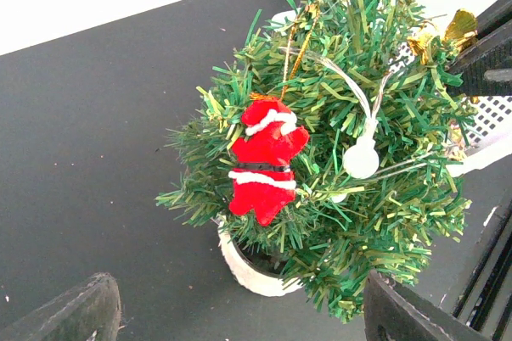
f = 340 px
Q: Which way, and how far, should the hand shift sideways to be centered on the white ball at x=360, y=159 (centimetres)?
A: right: 5.0 centimetres
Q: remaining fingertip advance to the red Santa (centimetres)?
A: about 6.1 centimetres
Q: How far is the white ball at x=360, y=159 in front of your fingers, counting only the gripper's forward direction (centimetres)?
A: about 6.2 centimetres
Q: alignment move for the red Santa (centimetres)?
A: right: 0.9 centimetres; up: 0.4 centimetres
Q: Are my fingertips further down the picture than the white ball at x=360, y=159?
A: yes
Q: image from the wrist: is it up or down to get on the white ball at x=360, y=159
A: up
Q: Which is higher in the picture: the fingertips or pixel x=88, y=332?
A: the fingertips
